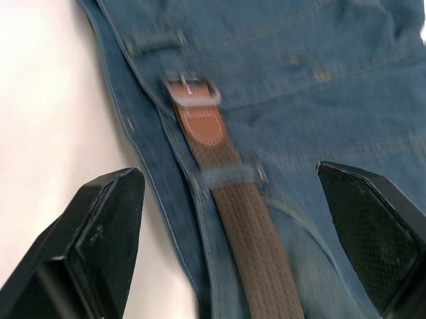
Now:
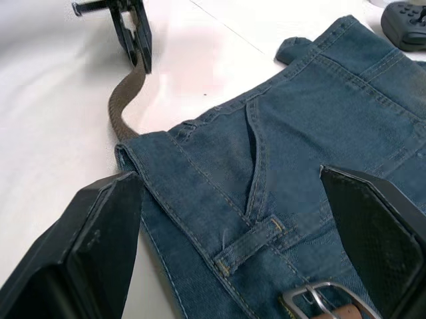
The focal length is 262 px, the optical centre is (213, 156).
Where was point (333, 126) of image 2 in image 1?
out of view
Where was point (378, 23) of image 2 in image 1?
out of view
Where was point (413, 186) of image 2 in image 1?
[315, 15]
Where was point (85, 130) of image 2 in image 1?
out of view
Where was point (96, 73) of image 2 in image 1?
out of view
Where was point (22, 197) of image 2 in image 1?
out of view
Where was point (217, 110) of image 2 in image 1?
out of view
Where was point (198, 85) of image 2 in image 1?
out of view
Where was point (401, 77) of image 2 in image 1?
out of view
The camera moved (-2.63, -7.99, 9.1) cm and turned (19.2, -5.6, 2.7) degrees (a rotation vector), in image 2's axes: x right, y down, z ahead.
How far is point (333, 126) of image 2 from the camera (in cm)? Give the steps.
Same point in image 1: out of view, so can't triangulate
Depth by eye: about 23.7 cm
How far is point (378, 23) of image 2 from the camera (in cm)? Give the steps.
Same point in image 1: out of view, so can't triangulate
Depth by eye: about 38.3 cm
